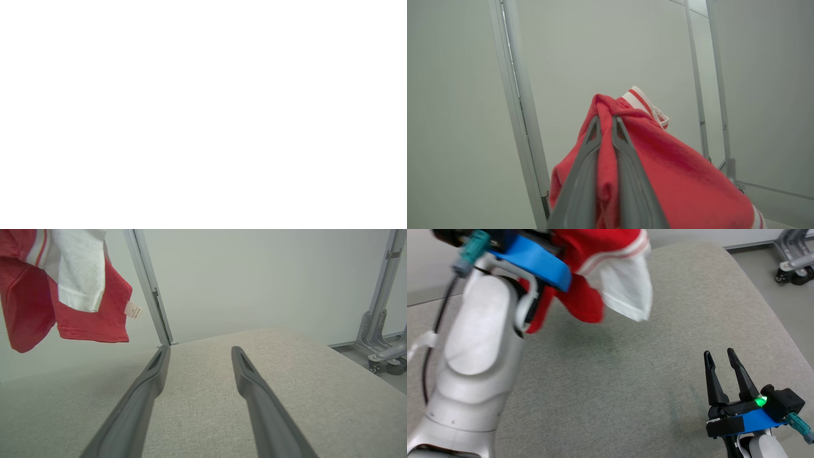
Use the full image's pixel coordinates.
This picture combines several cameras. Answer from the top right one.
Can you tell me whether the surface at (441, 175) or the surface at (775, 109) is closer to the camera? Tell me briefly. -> The surface at (441, 175), it seems.
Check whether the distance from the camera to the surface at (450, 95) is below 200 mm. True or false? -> false
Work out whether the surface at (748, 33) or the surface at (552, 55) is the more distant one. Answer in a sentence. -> The surface at (748, 33) is the farther one.
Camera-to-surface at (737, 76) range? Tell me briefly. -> Depth: 733 mm.
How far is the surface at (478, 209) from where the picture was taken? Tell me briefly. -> Somewhere near 373 mm.
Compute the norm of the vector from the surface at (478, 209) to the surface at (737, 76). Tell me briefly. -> Looks like 1091 mm.
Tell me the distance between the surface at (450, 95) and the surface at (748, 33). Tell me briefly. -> Somewhere around 1093 mm.
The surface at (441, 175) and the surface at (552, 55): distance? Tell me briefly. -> Around 416 mm, point to point.
